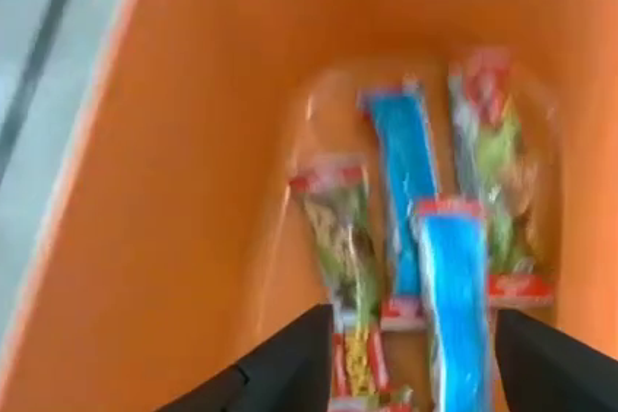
Estimate the sideways and vertical offset of the light blue bar at x=458, y=333 from the gripper's line of sight. Answer in cm. No need to be exact. Just the number. Positive means right and down. Answer: (2, 5)
Would a 4 cm advance of the TCP along its approach vector fall short of the light blue bar at x=458, y=333? Answer: yes
